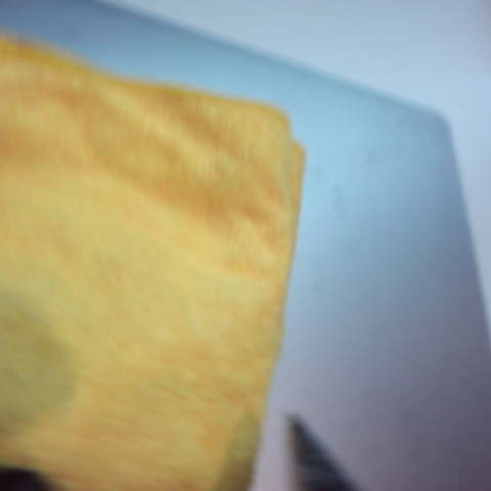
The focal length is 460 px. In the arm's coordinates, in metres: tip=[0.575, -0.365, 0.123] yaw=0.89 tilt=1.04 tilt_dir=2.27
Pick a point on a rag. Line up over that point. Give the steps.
Rag: pixel (91, 257)
Going straight down, the gripper lands at: (155, 443)
Gap right in the picture ≈ -0.023 m
Gap up in the picture ≈ 0.046 m
Picture right, in the arm's axes = (cos(yaw), sin(yaw)) = (cos(0.89), sin(0.89)) = (0.629, 0.777)
Picture up, in the arm's axes = (-sin(yaw), cos(yaw)) = (-0.777, 0.629)
Move = gap right * picture right + gap up * picture up = -0.023 * (0.629, 0.777) + 0.046 * (-0.777, 0.629) = (-0.050, 0.011) m
Target = tip + move = (0.575, -0.365) + (-0.050, 0.011) = (0.525, -0.354) m
Distance to move = sqrt((-0.050)^2 + 0.011^2) = 0.051 m
Lined up before moving (within 0.02 m)? 0.051 >= 0.02, so no
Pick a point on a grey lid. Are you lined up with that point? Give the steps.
Grey lid: pixel (387, 266)
Going straight down, the gripper lands at: (155, 443)
Gap right in the picture ≈ 0.096 m
Gap up in the picture ≈ 0.077 m
Picture right, in the arm's axes = (cos(yaw), sin(yaw)) = (cos(0.89), sin(0.89)) = (0.629, 0.777)
Picture up, in the arm's axes = (-sin(yaw), cos(yaw)) = (-0.777, 0.629)
Move = gap right * picture right + gap up * picture up = 0.096 * (0.629, 0.777) + 0.077 * (-0.777, 0.629) = (0.001, 0.123) m
Target = tip + move = (0.575, -0.365) + (0.001, 0.123) = (0.576, -0.242) m
Distance to move = sqrt(0.001^2 + 0.123^2) = 0.123 m
Lined up (within 0.02 m)? 0.123 >= 0.02, so no
